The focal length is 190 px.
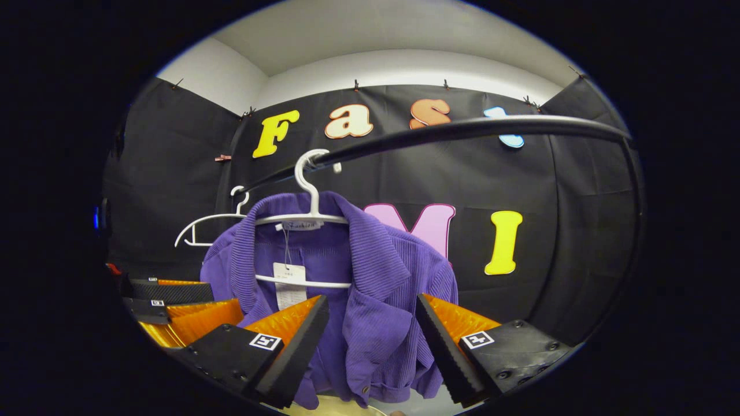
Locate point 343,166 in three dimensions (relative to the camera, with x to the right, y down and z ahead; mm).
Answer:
(-118, -217, 740)

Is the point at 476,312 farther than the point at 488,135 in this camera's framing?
Yes

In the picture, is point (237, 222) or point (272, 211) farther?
point (237, 222)

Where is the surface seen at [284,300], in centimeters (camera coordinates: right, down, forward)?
(-12.4, 14.3, 21.5)

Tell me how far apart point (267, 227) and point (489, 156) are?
83.1 centimetres

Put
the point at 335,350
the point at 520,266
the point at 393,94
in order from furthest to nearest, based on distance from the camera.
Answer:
the point at 393,94
the point at 520,266
the point at 335,350

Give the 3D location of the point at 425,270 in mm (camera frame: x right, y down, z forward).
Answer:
(68, 82, 216)

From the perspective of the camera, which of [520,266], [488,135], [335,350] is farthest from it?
[520,266]

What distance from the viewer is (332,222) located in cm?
22.5

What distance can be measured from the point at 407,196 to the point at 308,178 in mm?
430

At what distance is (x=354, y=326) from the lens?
0.554ft

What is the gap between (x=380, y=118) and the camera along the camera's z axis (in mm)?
748

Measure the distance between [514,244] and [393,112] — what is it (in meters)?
0.84

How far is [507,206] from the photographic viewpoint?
0.60 meters

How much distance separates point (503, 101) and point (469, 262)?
3.335 feet

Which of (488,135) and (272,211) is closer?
(488,135)

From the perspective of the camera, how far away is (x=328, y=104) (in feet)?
2.65

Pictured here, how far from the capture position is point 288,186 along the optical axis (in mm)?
771

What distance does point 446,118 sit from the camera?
27.38 inches

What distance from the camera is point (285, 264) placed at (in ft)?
0.73

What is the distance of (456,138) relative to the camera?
0.13m

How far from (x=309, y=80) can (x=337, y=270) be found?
1821mm

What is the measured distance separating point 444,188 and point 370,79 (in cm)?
89.4
